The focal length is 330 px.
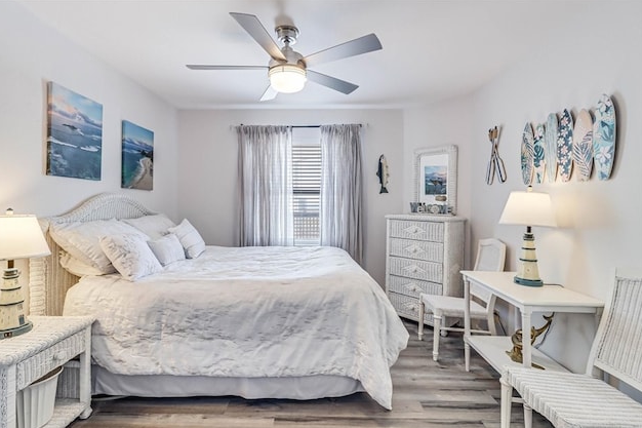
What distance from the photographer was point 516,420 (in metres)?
2.04

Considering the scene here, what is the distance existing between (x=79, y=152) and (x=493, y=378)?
3679 millimetres

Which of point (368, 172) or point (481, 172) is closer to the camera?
point (481, 172)

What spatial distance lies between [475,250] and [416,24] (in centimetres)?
243

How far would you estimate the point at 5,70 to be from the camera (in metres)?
1.98

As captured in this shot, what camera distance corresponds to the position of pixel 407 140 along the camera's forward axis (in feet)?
14.1

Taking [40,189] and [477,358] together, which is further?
[477,358]

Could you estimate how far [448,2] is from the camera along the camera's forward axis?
202cm

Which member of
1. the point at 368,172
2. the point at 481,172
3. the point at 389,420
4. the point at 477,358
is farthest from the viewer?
the point at 368,172

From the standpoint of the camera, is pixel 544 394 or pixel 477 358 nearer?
pixel 544 394

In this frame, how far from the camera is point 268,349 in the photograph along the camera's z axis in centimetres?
210

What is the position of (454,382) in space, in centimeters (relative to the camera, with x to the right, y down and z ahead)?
(100, 126, 247)

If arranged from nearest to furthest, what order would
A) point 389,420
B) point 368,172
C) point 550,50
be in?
point 389,420
point 550,50
point 368,172

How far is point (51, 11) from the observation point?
2.12m

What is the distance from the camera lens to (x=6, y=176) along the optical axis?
2.01 m

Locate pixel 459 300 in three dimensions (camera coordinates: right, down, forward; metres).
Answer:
(1.29, 0.80, 3.07)

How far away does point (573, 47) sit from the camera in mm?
2190

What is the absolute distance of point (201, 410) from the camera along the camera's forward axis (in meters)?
2.12

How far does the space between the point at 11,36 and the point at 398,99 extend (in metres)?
3.40

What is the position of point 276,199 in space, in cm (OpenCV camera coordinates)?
(-59, -19, 430)

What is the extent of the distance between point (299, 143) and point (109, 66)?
86.1 inches

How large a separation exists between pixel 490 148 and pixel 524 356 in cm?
209

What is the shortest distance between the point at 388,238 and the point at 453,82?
5.91 feet
